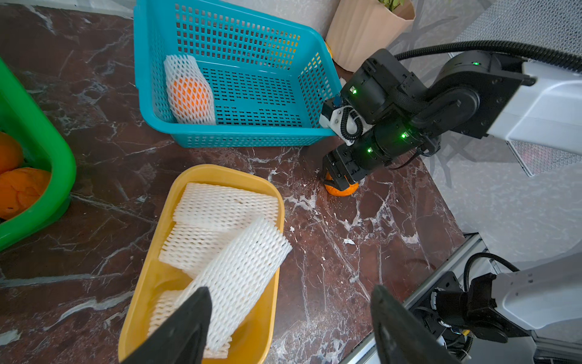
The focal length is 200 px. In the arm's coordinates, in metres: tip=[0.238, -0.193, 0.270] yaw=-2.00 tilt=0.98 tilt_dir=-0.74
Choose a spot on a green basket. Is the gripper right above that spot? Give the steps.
Green basket: at (47, 151)
Spot straight below the gripper: (227, 289)
Offset right in the image ≈ -0.199 m
Offset up in the image ≈ 0.121 m
Image right, in the arm's axes = (cos(yaw), sin(yaw)) = (cos(-2.00), sin(-2.00)) = (-0.416, -0.909)
Image up, in the arm's axes = (-sin(yaw), cos(yaw)) = (0.909, -0.416)
Move = offset right × image right + offset up × image up = -0.199 × (-0.416, -0.909) + 0.121 × (0.909, -0.416) = (0.193, 0.131) m
Goal = tip + move = (0.238, -0.193) + (0.193, 0.131) = (0.431, -0.062) m
Length of the move = √(0.193² + 0.131²) = 0.233 m
Lined up (within 0.02 m)? 0.233 ≥ 0.02, so no
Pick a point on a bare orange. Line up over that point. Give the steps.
Bare orange: at (342, 190)
Spot straight below the gripper: (227, 289)
Offset right in the image ≈ 0.181 m
Offset up in the image ≈ 0.149 m
Image right, in the arm's axes = (cos(yaw), sin(yaw)) = (cos(-2.00), sin(-2.00)) = (-0.416, -0.909)
Image up, in the arm's axes = (-sin(yaw), cos(yaw)) = (0.909, -0.416)
Move = offset right × image right + offset up × image up = 0.181 × (-0.416, -0.909) + 0.149 × (0.909, -0.416) = (0.060, -0.227) m
Goal = tip + move = (0.238, -0.193) + (0.060, -0.227) = (0.298, -0.420) m
Length of the move = √(0.060² + (-0.227)²) = 0.235 m
Lined up before moving (within 0.02 m)? 0.235 ≥ 0.02, so no
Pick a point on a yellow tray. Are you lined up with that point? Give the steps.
Yellow tray: at (221, 169)
Spot straight below the gripper: (227, 289)
Offset right in the image ≈ -0.027 m
Offset up in the image ≈ 0.153 m
Image right, in the arm's axes = (cos(yaw), sin(yaw)) = (cos(-2.00), sin(-2.00)) = (-0.416, -0.909)
Image up, in the arm's axes = (-sin(yaw), cos(yaw)) = (0.909, -0.416)
Move = offset right × image right + offset up × image up = -0.027 × (-0.416, -0.909) + 0.153 × (0.909, -0.416) = (0.150, -0.039) m
Goal = tip + move = (0.238, -0.193) + (0.150, -0.039) = (0.388, -0.232) m
Length of the move = √(0.150² + (-0.039)²) = 0.155 m
Lined up (within 0.02 m)? 0.155 ≥ 0.02, so no
